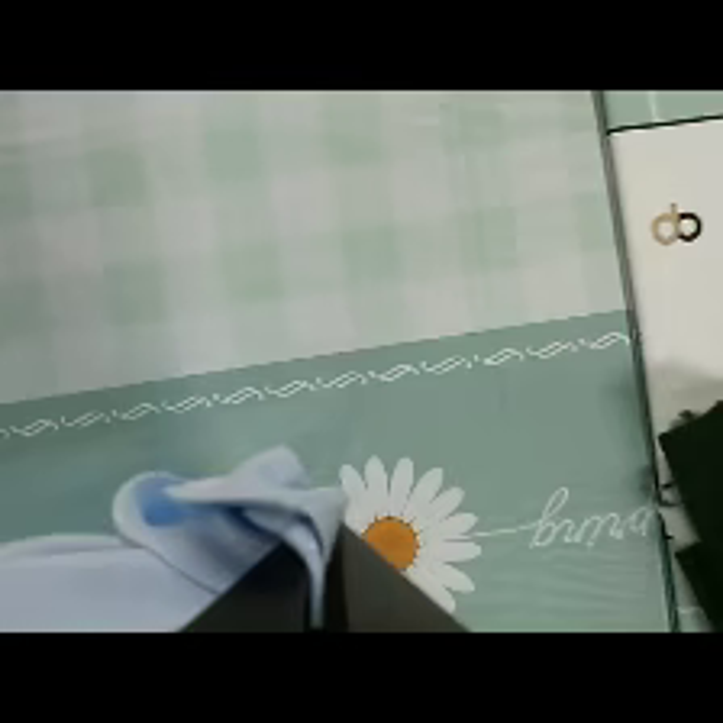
the spot at (692, 472) observed depth:
482 millimetres
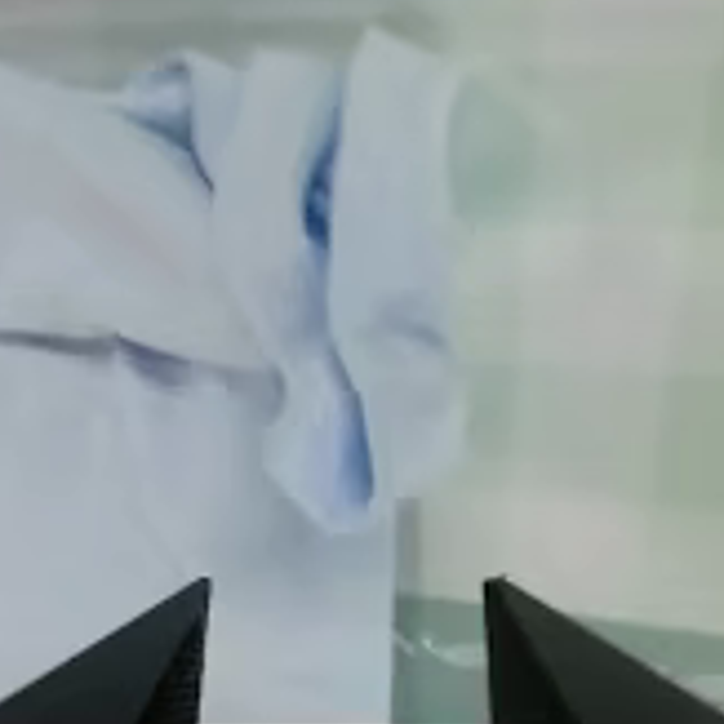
the spot at (37, 393) observed depth:
332 millimetres
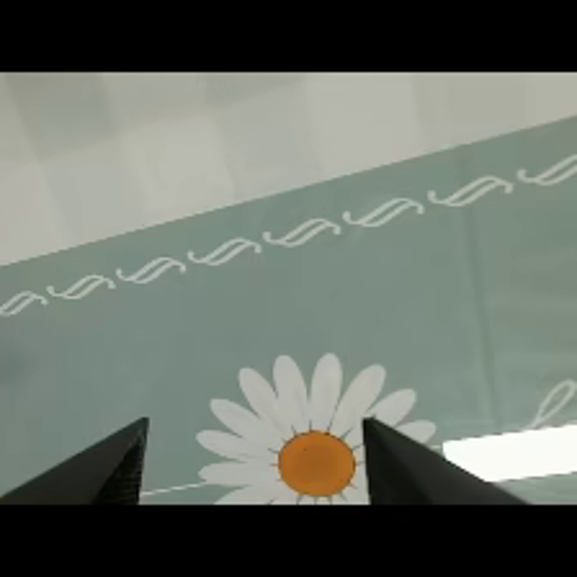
the spot at (37, 480) observed depth:
142 millimetres
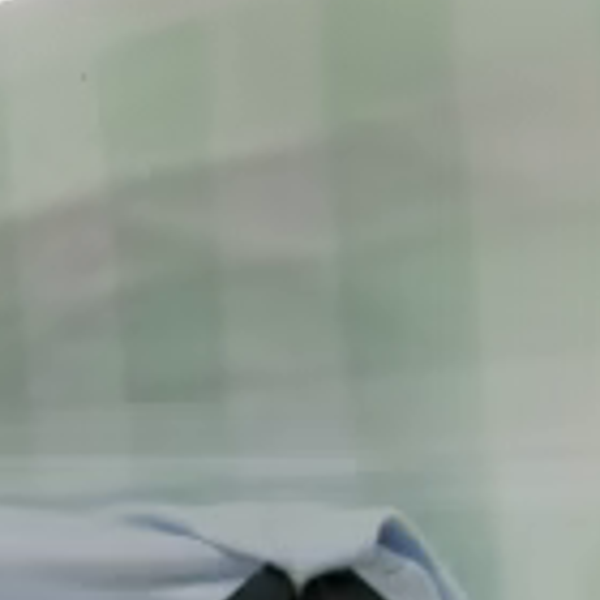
the spot at (490, 392) observed depth:
266 millimetres
